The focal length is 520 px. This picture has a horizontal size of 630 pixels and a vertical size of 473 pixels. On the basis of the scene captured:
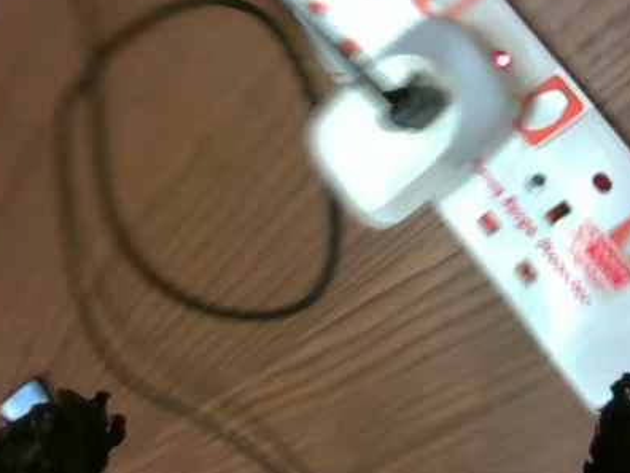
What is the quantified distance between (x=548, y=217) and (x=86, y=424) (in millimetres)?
152

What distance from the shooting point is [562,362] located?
184mm

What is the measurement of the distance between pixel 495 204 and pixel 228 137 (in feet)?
0.493

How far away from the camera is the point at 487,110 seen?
0.152 meters

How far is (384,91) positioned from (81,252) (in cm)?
27.8

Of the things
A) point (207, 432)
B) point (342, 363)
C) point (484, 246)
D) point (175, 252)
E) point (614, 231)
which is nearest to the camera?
point (614, 231)

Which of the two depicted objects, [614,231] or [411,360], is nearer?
[614,231]

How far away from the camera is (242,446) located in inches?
12.82

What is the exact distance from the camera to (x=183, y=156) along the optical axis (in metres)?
0.296

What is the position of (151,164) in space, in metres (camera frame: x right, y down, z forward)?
(-0.095, -0.042, 0.311)

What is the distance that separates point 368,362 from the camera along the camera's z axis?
262mm

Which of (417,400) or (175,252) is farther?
(175,252)

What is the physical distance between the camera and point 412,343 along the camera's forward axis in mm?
246

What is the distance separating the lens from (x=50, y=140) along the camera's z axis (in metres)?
0.357

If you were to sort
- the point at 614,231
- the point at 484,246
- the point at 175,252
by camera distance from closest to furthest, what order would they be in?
the point at 614,231 < the point at 484,246 < the point at 175,252

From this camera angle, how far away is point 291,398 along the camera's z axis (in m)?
0.295

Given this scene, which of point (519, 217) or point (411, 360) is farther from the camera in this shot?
point (411, 360)

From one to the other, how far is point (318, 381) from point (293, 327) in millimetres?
33

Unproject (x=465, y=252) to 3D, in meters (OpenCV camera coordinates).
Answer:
(0.066, 0.007, 0.222)

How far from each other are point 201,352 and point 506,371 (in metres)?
0.186

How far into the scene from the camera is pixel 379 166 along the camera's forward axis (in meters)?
0.170

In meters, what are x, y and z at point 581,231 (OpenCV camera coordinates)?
(0.092, -0.002, 0.171)

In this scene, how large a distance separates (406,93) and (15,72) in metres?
0.312
